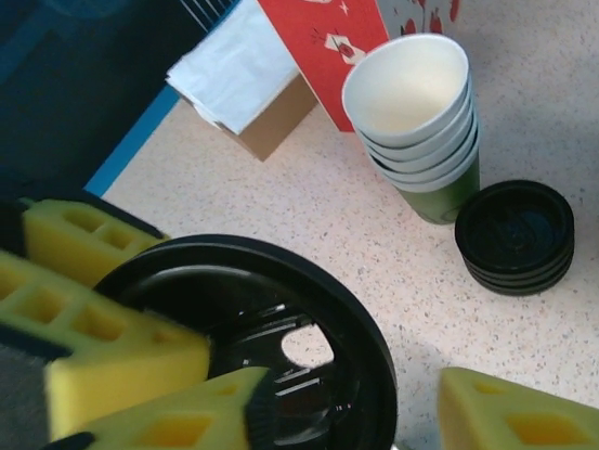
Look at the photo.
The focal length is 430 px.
Input: From the camera's point of view, which is nearer: the top lid at x=513, y=228 or the round black plastic lid at x=242, y=291?
Output: the round black plastic lid
Input: Does the top lid at x=513, y=228 surpass 18 centimetres in width? Return a boolean.
Output: false
